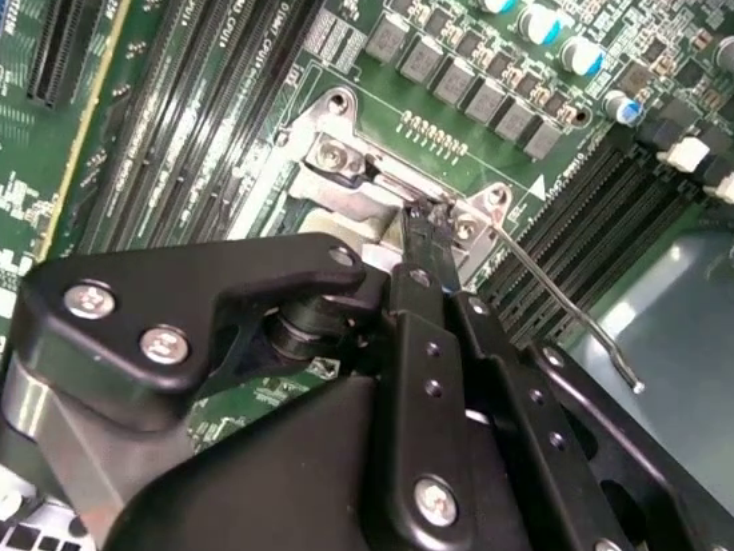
Q1. How far from the camera would you say pixel [475, 543] is?
(A) 0.033 m
(B) 0.023 m
(C) 0.048 m
(D) 0.069 m
A1. (D) 0.069 m

Q2. Say the depth of pixel [39, 434].
(A) 0.273 m
(B) 0.112 m
(C) 0.072 m
(D) 0.175 m
A2. (C) 0.072 m

Q3. Camera distance of pixel [268, 111]?
(A) 0.075 m
(B) 0.145 m
(C) 0.038 m
(D) 0.020 m
A3. (B) 0.145 m

Q4. How far does pixel [74, 94] lie from the point of view of this shot?
(A) 0.142 m
(B) 0.231 m
A4. (A) 0.142 m

